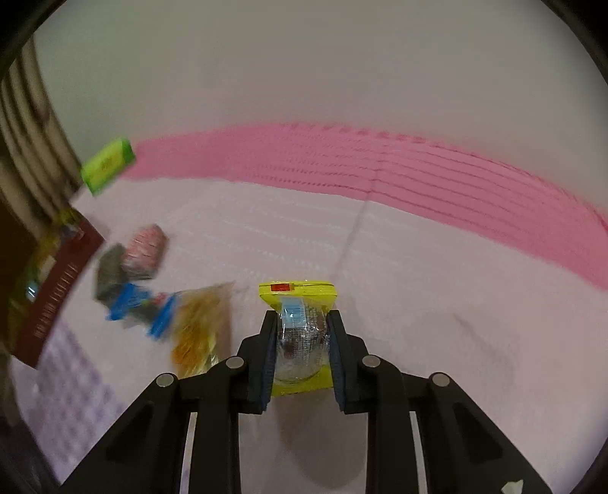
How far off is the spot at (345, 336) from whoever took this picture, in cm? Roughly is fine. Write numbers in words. Ten centimetres
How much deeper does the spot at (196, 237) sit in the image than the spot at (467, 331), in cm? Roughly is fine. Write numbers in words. Eight centimetres
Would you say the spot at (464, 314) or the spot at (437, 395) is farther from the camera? The spot at (464, 314)
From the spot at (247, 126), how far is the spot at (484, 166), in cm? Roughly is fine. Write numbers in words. Thirty-six centimetres
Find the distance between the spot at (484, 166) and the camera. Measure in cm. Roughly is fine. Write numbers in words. Twenty-one centimetres
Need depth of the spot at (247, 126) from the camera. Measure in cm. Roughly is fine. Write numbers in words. Thirty-four centimetres
